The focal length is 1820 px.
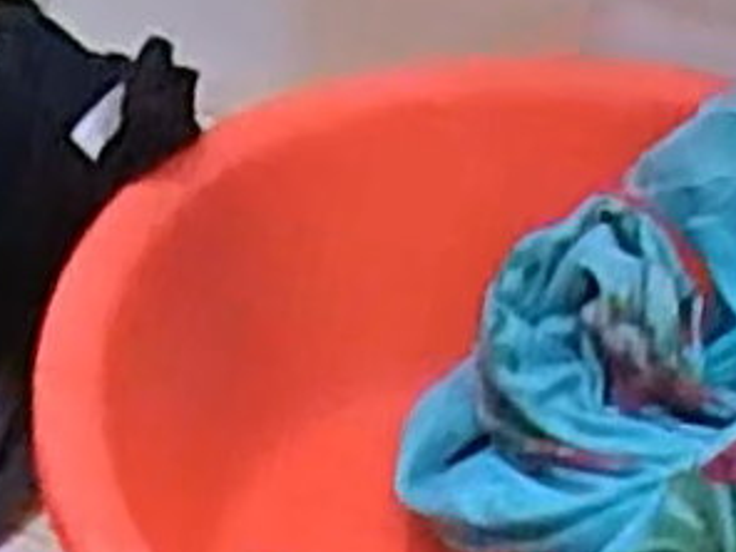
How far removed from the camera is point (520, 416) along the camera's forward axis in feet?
2.331

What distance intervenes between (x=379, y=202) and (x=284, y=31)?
0.203m

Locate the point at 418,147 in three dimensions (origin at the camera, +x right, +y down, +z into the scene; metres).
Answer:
(0.020, -0.051, 0.722)

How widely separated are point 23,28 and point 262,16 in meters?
0.230

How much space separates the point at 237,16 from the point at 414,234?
0.221 meters

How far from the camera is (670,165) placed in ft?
2.378

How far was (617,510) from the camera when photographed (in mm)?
655

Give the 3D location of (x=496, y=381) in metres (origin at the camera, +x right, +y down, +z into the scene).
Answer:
(0.050, 0.041, 0.709)

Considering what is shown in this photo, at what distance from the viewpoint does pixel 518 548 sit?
2.226 feet

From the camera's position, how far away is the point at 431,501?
0.707 metres

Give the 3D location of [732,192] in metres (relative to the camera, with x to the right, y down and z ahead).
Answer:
(0.144, -0.033, 0.720)

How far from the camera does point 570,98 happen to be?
731 mm

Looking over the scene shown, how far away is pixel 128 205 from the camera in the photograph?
0.671 meters

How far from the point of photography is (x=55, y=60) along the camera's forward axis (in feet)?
2.204

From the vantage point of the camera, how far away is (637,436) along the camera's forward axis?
0.694 metres
